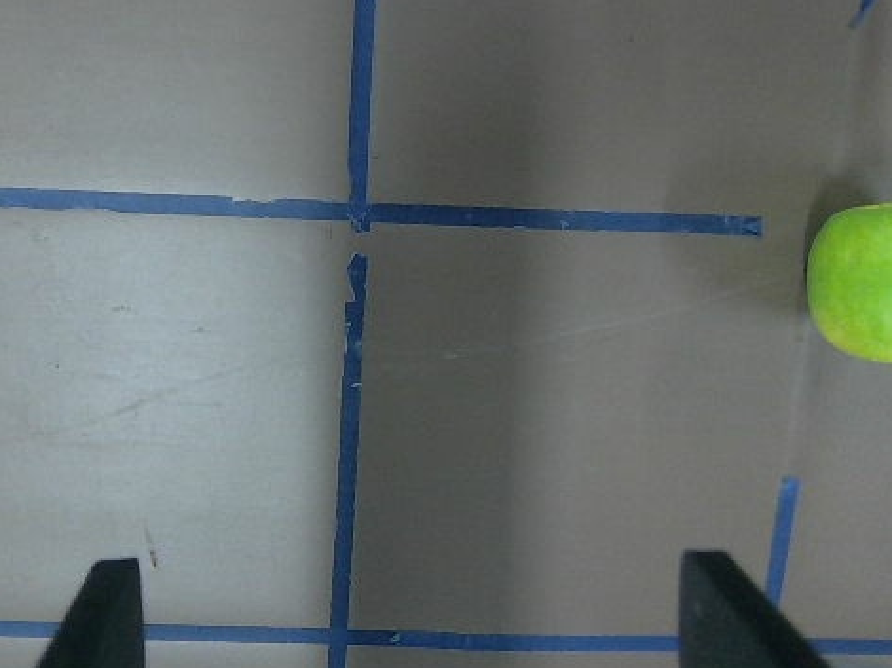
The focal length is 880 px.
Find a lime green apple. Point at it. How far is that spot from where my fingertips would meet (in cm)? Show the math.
Where the fingertips would meet: pixel (405, 573), depth ~ 16.0 cm
Lime green apple: pixel (873, 259), depth ~ 40.7 cm
Ahead = object depth - fingertip depth = 40.7 - 16.0 = 24.7 cm
Right of the fingertips ~ 23.6 cm
Down from the fingertips ~ -5.7 cm
Distance = sqrt(ahead**2 + right**2 + down**2) = sqrt(24.7**2 + 23.6**2 + (-5.7)**2) = 34.6 cm
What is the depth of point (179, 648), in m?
0.49
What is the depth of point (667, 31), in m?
0.42
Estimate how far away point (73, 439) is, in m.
0.46
